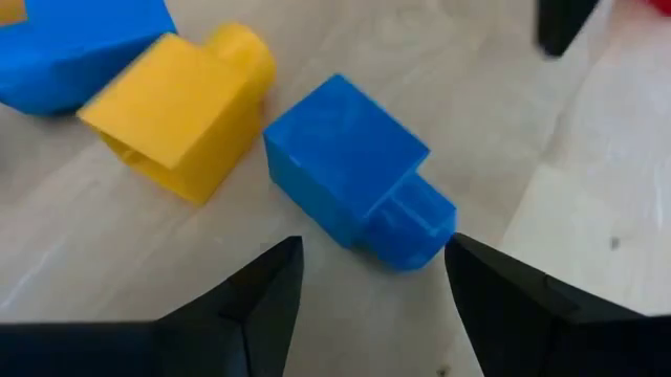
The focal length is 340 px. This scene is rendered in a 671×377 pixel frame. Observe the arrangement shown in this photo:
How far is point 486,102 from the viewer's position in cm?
14.7

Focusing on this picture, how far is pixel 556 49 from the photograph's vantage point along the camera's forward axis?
87 millimetres

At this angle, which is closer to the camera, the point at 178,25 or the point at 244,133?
the point at 244,133

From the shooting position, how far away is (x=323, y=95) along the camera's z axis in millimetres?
99

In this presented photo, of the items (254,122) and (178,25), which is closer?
(254,122)

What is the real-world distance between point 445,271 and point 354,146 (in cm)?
5.2

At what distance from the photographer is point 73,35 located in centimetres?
9.8

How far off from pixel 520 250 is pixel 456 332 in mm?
39

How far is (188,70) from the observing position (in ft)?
0.320

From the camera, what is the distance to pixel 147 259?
0.346 feet

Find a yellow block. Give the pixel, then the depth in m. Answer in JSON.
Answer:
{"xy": [178, 124], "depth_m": 0.091}

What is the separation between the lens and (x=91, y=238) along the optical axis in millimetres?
106

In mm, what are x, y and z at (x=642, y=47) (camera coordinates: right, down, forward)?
(156, -73, 173)

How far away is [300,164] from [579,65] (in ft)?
0.509

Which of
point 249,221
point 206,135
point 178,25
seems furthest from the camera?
point 178,25

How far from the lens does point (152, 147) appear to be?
0.288 ft

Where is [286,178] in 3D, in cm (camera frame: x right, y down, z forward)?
(-1.6, -0.4, 10.5)

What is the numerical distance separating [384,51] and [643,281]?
0.134 metres
